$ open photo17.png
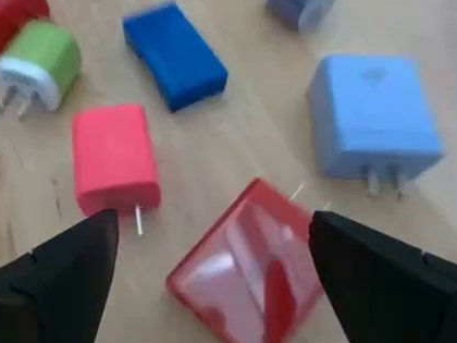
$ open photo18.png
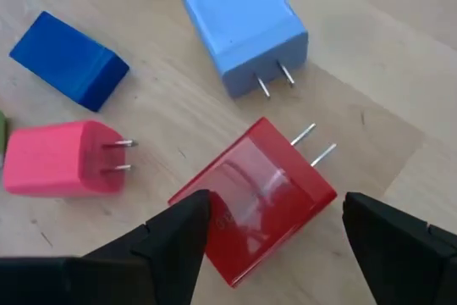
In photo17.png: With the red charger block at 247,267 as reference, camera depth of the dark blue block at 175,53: farther.
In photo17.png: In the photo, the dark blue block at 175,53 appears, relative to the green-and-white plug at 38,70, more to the right.
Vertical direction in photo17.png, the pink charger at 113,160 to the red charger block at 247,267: down.
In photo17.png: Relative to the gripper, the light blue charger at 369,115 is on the right.
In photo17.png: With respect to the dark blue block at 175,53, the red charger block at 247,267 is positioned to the right in the frame.
